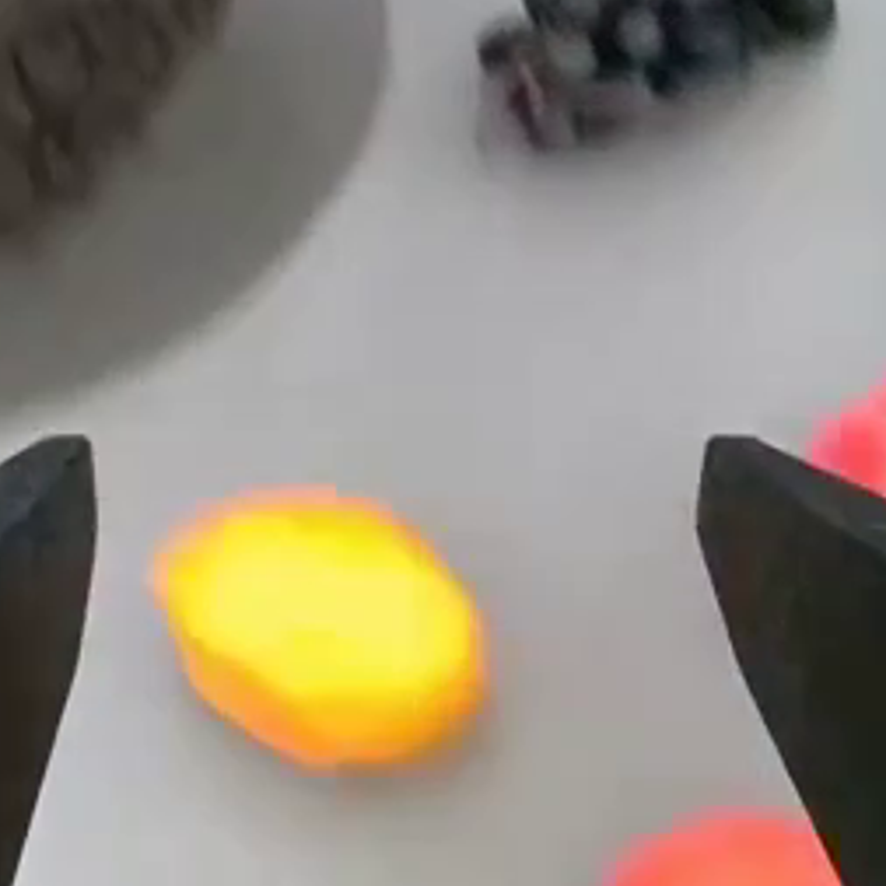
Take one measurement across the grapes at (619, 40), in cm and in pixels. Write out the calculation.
Real size: about 12.4 cm
Endpoints: (482, 63), (835, 6)
Apparent size = sqrt((835 - 482)^2 + (63 - 6)^2) = 358 px
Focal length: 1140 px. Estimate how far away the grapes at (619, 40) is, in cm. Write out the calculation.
Distance from the camera = focal length * real size / apparent size = 1140 * 12.4 / 358 = 39.5 cm
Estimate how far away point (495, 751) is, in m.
0.273
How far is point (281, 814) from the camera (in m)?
0.268
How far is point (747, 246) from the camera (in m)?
0.359
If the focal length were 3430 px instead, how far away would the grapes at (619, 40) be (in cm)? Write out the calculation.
Distance from the camera = focal length * real size / apparent size = 3430 * 12.4 / 358 = 118.8 cm
